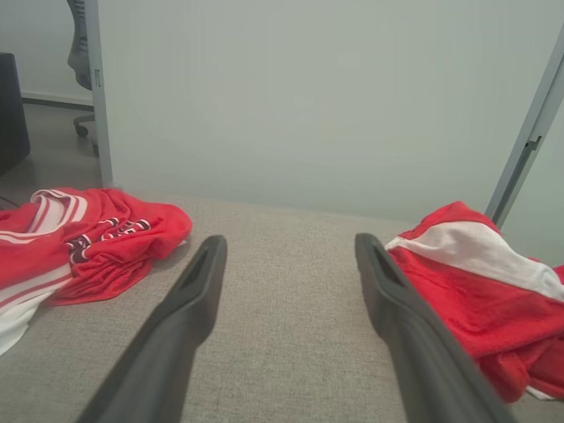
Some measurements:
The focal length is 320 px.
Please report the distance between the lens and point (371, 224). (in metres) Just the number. 0.479
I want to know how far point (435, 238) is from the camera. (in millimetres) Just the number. 238
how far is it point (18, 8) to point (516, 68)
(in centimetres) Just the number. 316.0
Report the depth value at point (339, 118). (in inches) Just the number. 28.7
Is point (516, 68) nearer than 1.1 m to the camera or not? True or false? True
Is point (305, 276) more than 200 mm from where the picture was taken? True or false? True
